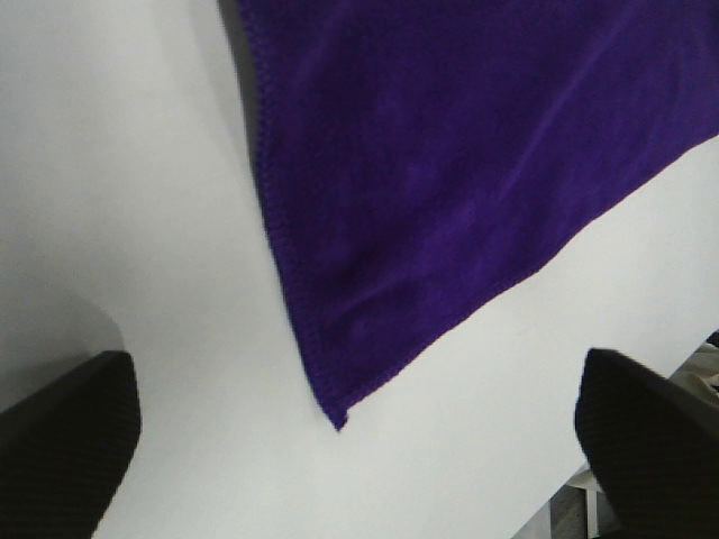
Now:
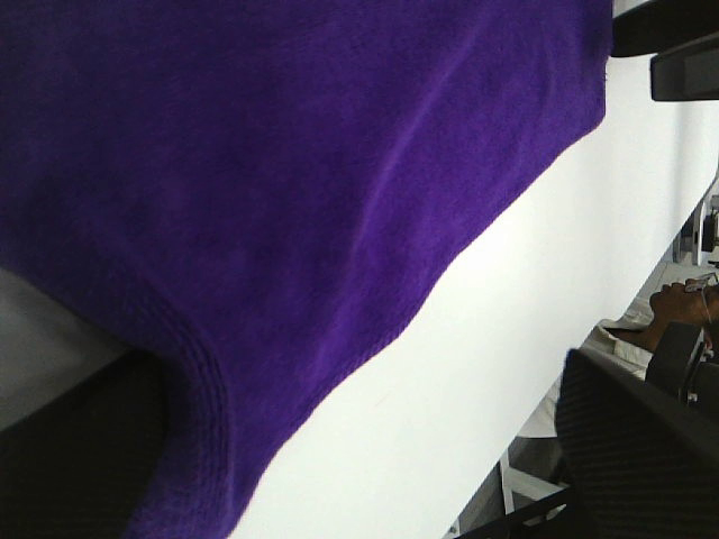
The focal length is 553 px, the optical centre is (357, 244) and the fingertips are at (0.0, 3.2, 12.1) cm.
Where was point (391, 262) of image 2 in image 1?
[537, 208]
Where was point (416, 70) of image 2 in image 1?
[569, 50]
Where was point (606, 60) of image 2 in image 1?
out of view
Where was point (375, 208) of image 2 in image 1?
[528, 159]
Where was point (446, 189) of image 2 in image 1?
[586, 157]
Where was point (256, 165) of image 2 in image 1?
[451, 103]
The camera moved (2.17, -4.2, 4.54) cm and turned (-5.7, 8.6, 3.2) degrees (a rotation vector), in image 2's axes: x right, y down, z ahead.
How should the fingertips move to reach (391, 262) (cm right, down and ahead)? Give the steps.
In image 1: (537, 208)
Lens distortion: small
With the camera's turn undone = (537, 208) rotated by (5.7, -8.6, -3.2) degrees = (447, 147)
Disparity in y = 147 - 262 = -115 px
Pixels from centre = 147 - 244 = -97 px
Depth = (focal length * move down - pixels from centre * move ahead) / disparity = (553 * (-4.2) - (-97) * 4.54) / (-115) = (-2322.6 - (-440.38)) / (-115) = -1882.22 / (-115) = 16.4 cm
Right of the camera = (x - centre x) * depth / focal length = (391 - 357) * 16.4 / 553 = 1.0 cm
Down from the camera = (y - centre y) * depth / focal length = (262 - 244) * 16.4 / 553 = 0.5 cm
From the fingertips = (right, down, depth) - fingertips = (1.0, 0.5, 16.4) - (0.0, 3.2, 12.1) = (1.0, -2.7, 4.3) cm
Between the fingers? no
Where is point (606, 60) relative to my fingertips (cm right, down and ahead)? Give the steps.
In image 1: out of view, so can't triangulate
Depth ≈ 29.1 cm
Right of the camera ≈ 12.9 cm
Down from the camera ≈ -9.6 cm
From the fingertips = (right, down, depth) - fingertips = (12.9, -9.6, 29.1) - (0.0, 3.2, 12.1) = (12.9, -12.8, 17.0) cm
Between the fingers? no
